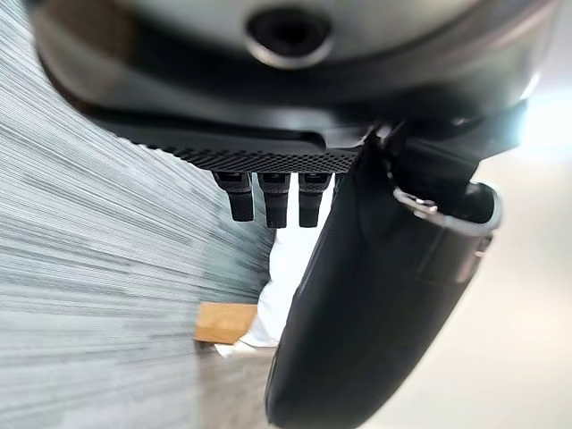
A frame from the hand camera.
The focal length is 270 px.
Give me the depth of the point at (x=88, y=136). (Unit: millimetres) about 665 millimetres
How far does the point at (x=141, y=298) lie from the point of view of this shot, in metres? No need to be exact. about 0.80 metres
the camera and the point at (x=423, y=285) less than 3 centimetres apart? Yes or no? no
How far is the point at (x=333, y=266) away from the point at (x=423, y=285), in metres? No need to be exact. about 0.02 metres
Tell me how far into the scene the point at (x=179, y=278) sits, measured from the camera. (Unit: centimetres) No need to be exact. about 94 centimetres
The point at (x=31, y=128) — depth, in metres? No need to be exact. about 0.55 metres
